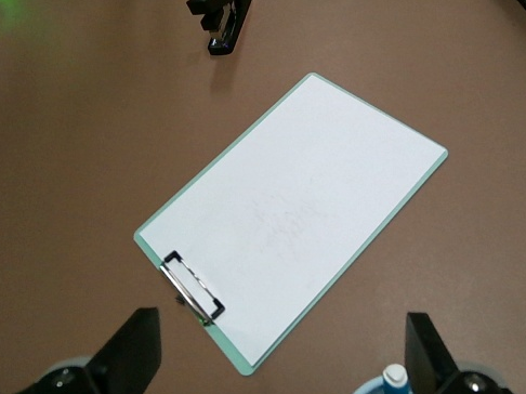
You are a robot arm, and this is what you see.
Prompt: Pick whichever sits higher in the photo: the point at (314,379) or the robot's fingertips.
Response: the robot's fingertips

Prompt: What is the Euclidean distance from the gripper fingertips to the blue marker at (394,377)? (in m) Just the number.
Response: 0.121

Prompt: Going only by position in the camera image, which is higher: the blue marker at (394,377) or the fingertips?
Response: the fingertips

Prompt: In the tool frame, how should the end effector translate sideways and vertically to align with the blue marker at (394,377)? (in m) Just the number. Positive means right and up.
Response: [0.059, -0.074]

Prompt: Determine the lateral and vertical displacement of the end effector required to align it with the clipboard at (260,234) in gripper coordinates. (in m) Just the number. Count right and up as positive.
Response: [-0.045, -0.045]

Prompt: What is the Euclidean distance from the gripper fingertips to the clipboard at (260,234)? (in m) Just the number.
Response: 0.293

